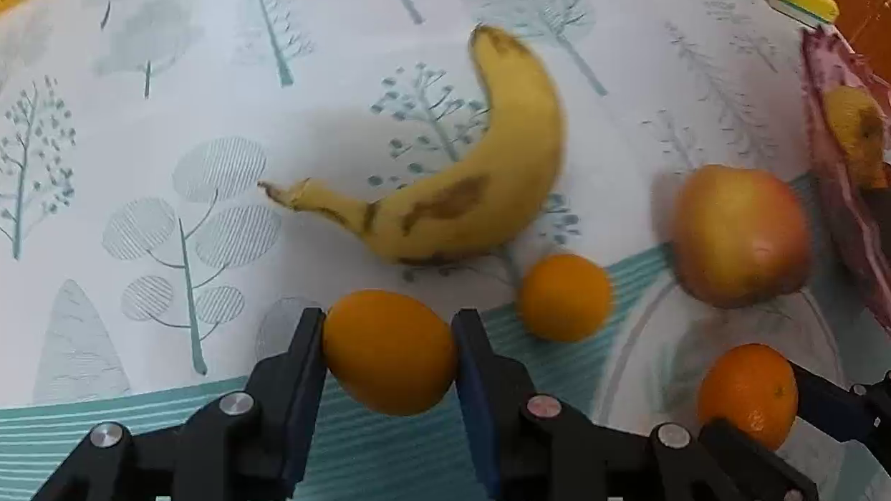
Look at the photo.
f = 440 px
<question>Tell me if the yellow round fruit at (387, 345) would slide into a 0.079 meters opening without touching the sides. Reply YES or NO.</question>
<answer>YES.</answer>
<question>Find the distance between the yellow round fruit at (387, 345) and the banana at (458, 213). (Unit: metres)</question>
<answer>About 0.065 meters.</answer>
<question>Identify whichever of the yellow round fruit at (387, 345) and the banana lies farther from the camera.</question>
<answer>The banana.</answer>
